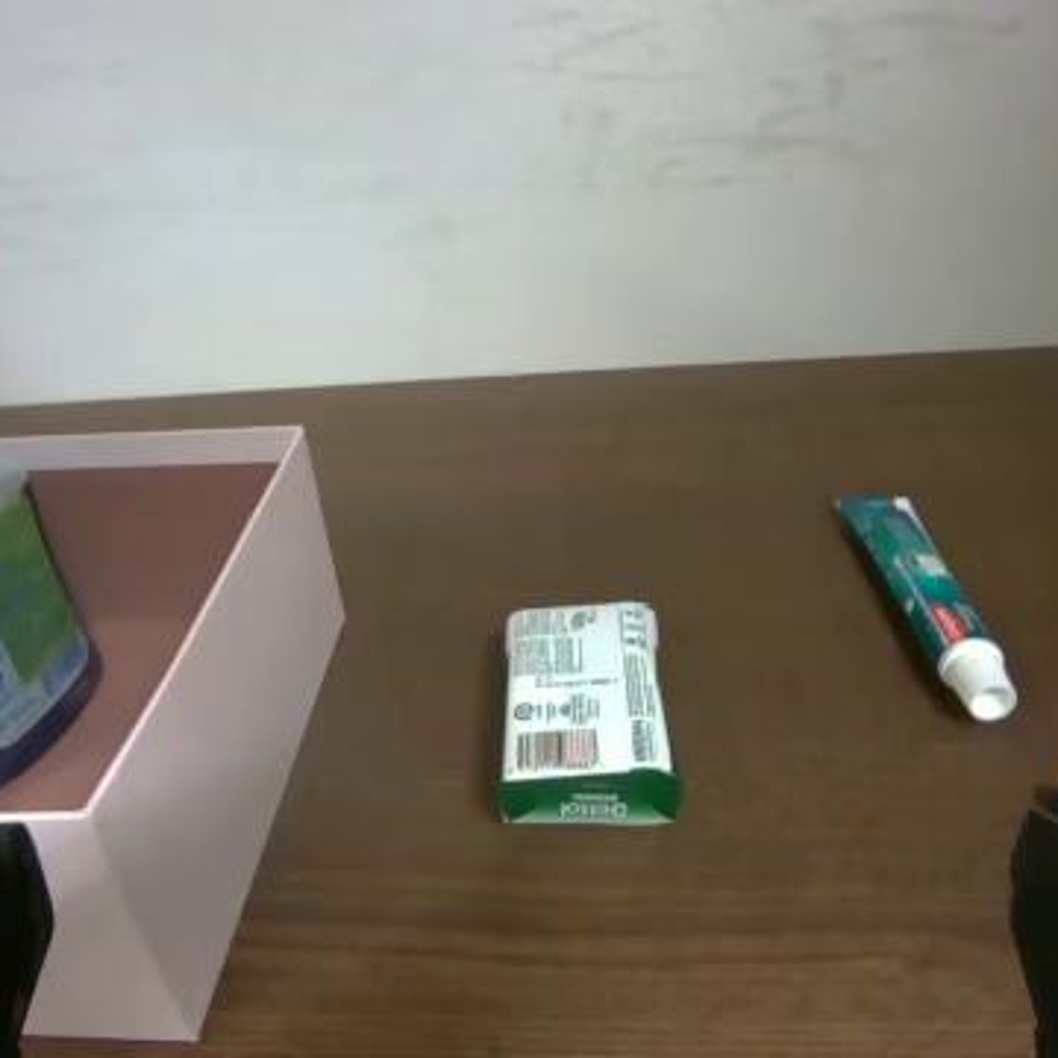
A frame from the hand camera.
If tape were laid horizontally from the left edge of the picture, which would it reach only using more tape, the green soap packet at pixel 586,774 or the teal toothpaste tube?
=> the teal toothpaste tube
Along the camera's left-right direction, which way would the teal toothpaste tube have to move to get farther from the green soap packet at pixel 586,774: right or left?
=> right
